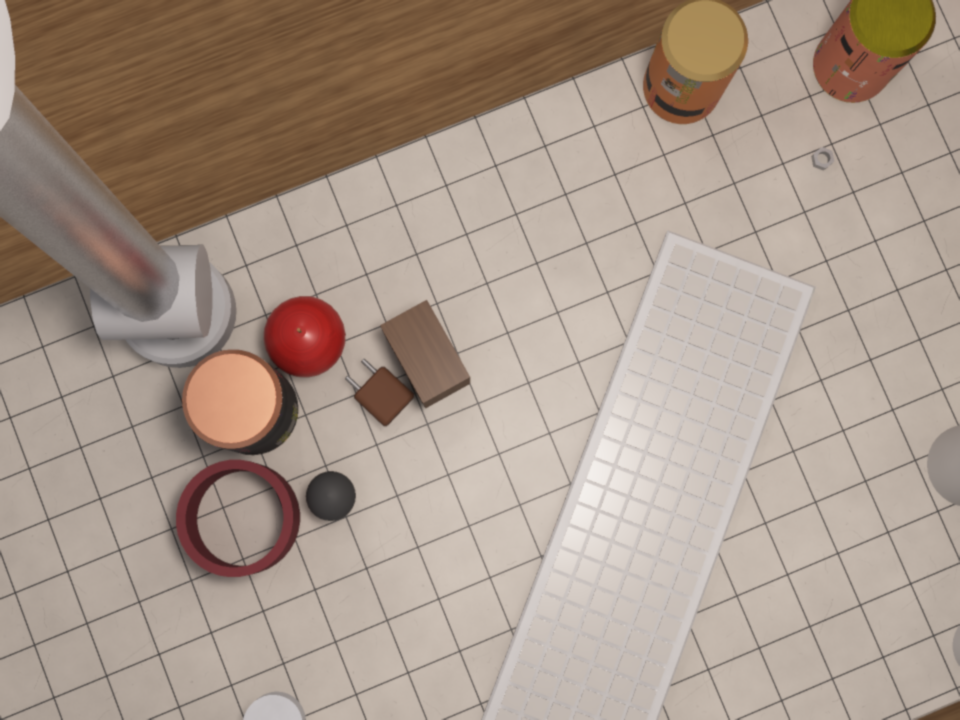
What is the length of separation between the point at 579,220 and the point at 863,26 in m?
0.27

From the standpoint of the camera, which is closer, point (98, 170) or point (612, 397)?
point (612, 397)

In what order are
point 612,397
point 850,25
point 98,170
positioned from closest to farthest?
point 850,25, point 612,397, point 98,170

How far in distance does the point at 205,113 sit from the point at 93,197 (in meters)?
1.33

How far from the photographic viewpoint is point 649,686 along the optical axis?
3.599 feet

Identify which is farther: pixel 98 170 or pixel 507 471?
pixel 98 170

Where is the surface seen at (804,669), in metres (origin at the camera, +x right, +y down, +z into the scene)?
(0.261, 0.249, 1.113)

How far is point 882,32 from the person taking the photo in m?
1.05

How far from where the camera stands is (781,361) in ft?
3.70

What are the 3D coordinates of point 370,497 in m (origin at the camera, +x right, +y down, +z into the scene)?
(-0.089, 0.112, 1.127)

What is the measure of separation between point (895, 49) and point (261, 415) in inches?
21.66

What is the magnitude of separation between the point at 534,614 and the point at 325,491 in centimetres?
19.3

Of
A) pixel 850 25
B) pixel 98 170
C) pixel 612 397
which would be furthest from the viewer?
pixel 98 170

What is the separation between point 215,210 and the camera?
6.726 feet

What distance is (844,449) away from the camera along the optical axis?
113.4 centimetres

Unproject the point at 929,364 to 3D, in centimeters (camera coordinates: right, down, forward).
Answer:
(37.1, 0.4, 114.3)

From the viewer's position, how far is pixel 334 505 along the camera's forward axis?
1.09 meters

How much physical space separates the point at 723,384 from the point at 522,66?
1.07 metres

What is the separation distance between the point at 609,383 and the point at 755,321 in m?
0.13

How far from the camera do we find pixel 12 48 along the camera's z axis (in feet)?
1.99

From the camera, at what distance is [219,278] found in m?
1.11

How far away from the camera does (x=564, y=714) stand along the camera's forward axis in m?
1.09

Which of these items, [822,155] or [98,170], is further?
[98,170]
